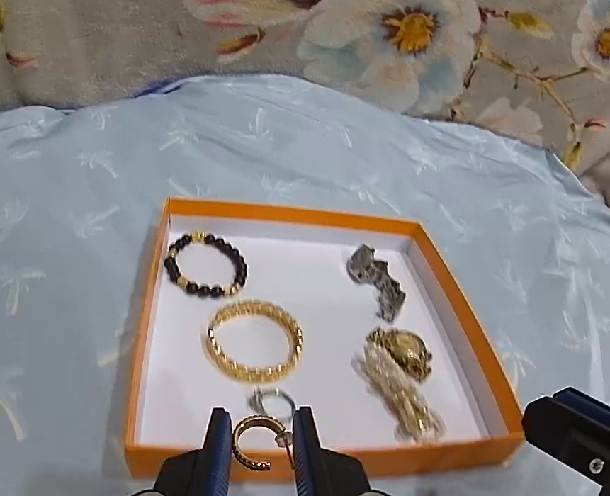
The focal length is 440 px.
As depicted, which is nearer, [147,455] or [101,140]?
[147,455]

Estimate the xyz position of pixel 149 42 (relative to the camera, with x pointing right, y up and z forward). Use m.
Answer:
(-0.169, 0.241, 0.436)

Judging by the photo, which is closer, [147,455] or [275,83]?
[147,455]

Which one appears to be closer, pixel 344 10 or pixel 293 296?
pixel 293 296

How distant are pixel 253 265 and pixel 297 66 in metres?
0.295

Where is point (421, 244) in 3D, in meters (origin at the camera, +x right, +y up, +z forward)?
(0.096, 0.005, 0.351)

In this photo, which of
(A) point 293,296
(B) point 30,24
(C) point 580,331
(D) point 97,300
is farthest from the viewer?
(B) point 30,24

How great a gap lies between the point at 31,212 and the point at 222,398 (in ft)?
0.747

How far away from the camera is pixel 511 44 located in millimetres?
479

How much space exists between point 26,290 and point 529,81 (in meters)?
0.626

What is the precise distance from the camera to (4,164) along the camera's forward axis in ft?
1.109

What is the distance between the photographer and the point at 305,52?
48.1cm

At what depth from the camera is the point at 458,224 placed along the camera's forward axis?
0.424 metres

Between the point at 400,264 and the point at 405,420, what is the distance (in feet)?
0.518

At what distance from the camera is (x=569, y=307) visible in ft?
1.157

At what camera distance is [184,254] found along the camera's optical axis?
309 mm

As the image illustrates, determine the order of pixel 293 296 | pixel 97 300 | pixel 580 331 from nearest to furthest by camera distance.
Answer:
1. pixel 97 300
2. pixel 293 296
3. pixel 580 331

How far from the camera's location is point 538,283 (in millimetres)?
383

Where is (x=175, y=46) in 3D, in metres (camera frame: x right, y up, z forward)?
(-0.141, 0.236, 0.448)

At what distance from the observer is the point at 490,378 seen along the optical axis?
24.2cm

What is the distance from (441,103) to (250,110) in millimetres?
267

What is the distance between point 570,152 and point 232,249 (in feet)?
1.900

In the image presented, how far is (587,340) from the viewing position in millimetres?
321
